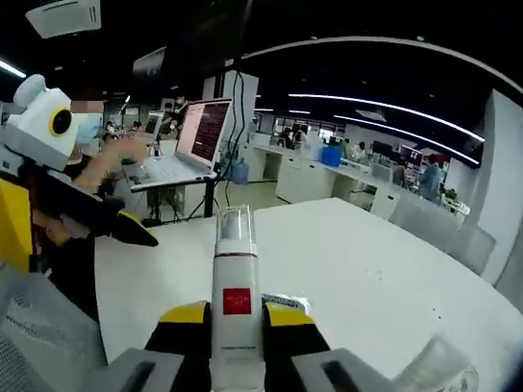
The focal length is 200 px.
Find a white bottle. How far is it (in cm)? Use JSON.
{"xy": [236, 312], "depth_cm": 9.7}
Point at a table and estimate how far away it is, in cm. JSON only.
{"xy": [366, 264], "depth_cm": 47.6}
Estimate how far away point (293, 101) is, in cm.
481.8
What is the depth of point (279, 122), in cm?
506.8
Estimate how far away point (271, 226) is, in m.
0.637
